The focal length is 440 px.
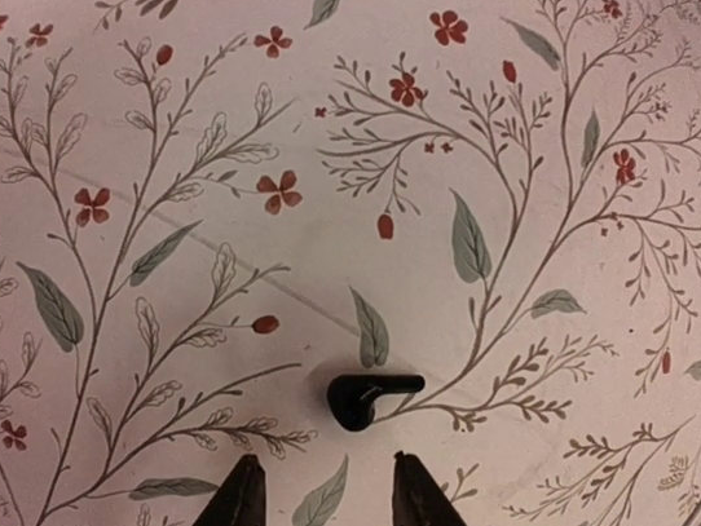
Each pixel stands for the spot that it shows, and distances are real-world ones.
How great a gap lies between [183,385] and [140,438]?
0.080ft

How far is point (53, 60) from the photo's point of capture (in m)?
0.12

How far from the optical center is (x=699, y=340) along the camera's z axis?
171 millimetres

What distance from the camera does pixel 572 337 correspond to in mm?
155

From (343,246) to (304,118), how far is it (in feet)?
0.14

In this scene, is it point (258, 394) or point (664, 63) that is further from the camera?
point (664, 63)

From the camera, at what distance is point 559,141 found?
0.16 meters

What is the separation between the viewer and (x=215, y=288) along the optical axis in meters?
0.13

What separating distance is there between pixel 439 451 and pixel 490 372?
0.108 feet

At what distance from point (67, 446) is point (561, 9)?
0.874ft

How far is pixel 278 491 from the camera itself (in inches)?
5.19

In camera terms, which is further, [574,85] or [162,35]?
[574,85]

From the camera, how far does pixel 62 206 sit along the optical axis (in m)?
0.12

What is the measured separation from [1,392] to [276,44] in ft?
0.51

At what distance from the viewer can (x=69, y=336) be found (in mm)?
122

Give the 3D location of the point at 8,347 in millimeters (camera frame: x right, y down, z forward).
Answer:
(-115, 30, 117)

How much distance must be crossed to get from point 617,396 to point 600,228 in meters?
0.07

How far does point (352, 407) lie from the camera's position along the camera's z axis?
134 millimetres

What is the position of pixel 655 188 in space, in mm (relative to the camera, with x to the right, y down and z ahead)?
(140, -33, 168)

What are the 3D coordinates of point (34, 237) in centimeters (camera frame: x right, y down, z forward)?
(-10.5, -0.8, 12.0)

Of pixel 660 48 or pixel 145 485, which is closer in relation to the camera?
pixel 145 485

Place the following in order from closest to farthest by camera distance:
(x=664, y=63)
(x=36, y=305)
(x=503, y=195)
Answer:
(x=36, y=305), (x=503, y=195), (x=664, y=63)

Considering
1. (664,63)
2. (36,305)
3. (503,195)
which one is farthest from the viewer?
(664,63)
